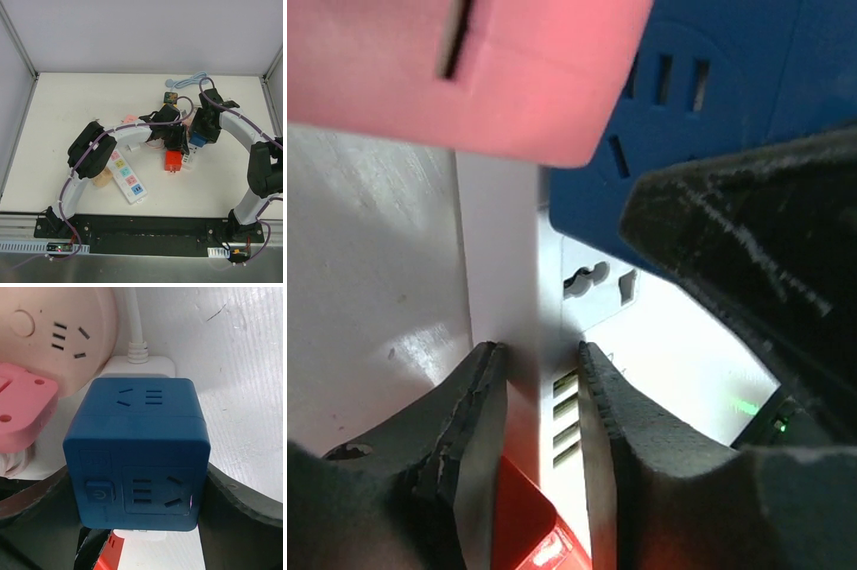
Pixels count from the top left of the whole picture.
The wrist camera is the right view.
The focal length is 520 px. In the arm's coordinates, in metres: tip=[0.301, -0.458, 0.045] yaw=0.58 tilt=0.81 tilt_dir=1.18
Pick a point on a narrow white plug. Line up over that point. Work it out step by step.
Narrow white plug: at (510, 285)
Spot straight below the gripper: (538, 348)
Offset right in the picture ≈ -0.009 m
Offset up in the picture ≈ 0.024 m
Picture right, in the arm's axes = (cos(yaw), sin(yaw)) = (cos(0.58), sin(0.58)) = (0.836, 0.548)
Picture up, in the arm's axes = (-sin(yaw), cos(yaw)) = (-0.548, 0.836)
Move = offset right * picture right + offset up * picture up = -0.009 * (0.836, 0.548) + 0.024 * (-0.548, 0.836) = (-0.021, 0.015) m
New position = tip + move = (0.301, -0.458) + (-0.021, 0.015) = (0.280, -0.443) m
Length of the move = sqrt((-0.021)^2 + 0.015^2) = 0.026 m
Already lined up (within 0.02 m)? 0.026 >= 0.02, so no
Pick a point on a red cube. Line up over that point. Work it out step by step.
Red cube: at (530, 539)
Spot straight below the gripper: (538, 348)
Offset right in the picture ≈ -0.026 m
Offset up in the picture ≈ -0.032 m
Picture right, in the arm's axes = (cos(yaw), sin(yaw)) = (cos(0.58), sin(0.58)) = (0.836, 0.548)
Picture up, in the arm's axes = (-sin(yaw), cos(yaw)) = (-0.548, 0.836)
Move = offset right * picture right + offset up * picture up = -0.026 * (0.836, 0.548) + (-0.032) * (-0.548, 0.836) = (-0.004, -0.041) m
New position = tip + move = (0.301, -0.458) + (-0.004, -0.041) = (0.297, -0.499) m
Length of the move = sqrt((-0.004)^2 + (-0.041)^2) = 0.041 m
Already lined up (within 0.02 m)? 0.041 >= 0.02, so no
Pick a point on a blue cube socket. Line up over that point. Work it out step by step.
Blue cube socket: at (772, 83)
Spot straight below the gripper: (538, 348)
Offset right in the picture ≈ -0.001 m
Offset up in the picture ≈ 0.076 m
Picture right, in the arm's axes = (cos(yaw), sin(yaw)) = (cos(0.58), sin(0.58)) = (0.836, 0.548)
Picture up, in the arm's axes = (-sin(yaw), cos(yaw)) = (-0.548, 0.836)
Move = offset right * picture right + offset up * picture up = -0.001 * (0.836, 0.548) + 0.076 * (-0.548, 0.836) = (-0.042, 0.063) m
New position = tip + move = (0.301, -0.458) + (-0.042, 0.063) = (0.259, -0.395) m
Length of the move = sqrt((-0.042)^2 + 0.063^2) = 0.076 m
Already lined up (within 0.02 m)? 0.076 >= 0.02, so no
